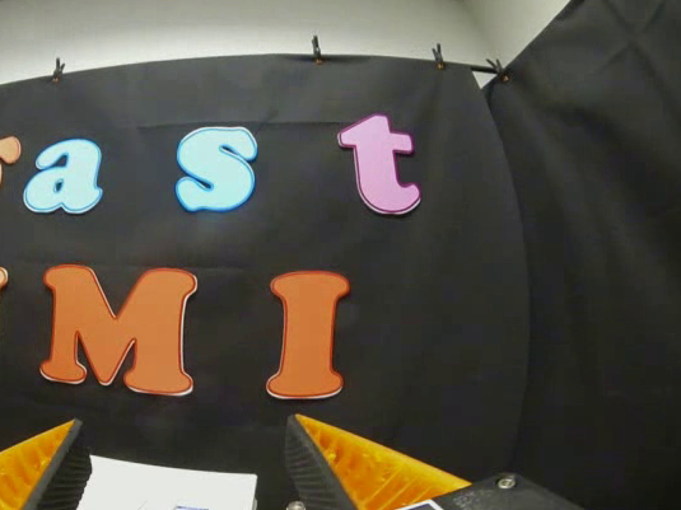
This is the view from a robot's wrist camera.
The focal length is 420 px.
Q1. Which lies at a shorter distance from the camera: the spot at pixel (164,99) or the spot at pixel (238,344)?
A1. The spot at pixel (238,344).

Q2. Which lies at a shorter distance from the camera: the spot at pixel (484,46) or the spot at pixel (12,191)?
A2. The spot at pixel (12,191).

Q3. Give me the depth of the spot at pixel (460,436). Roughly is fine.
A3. Roughly 794 millimetres.

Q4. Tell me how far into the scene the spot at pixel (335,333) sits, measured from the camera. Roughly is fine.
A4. Roughly 804 millimetres.

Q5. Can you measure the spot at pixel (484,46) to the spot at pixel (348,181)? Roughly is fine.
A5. Roughly 1892 millimetres.

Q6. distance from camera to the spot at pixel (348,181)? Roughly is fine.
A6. Roughly 885 millimetres.

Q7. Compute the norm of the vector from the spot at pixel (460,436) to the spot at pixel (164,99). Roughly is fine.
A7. Roughly 1148 millimetres.

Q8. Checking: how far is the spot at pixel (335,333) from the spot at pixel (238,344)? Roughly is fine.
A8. Roughly 194 millimetres.

